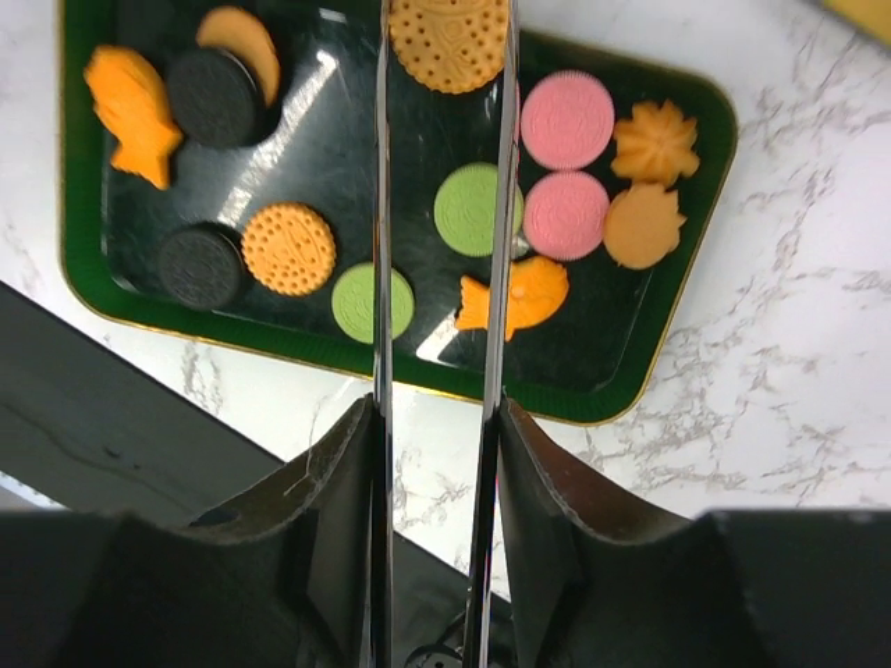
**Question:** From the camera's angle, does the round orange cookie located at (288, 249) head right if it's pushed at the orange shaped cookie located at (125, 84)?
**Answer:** no

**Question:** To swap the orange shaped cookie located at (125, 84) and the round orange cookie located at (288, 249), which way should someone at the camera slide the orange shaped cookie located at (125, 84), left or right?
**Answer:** right

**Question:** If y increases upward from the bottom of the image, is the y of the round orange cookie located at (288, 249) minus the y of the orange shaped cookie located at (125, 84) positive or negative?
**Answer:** negative

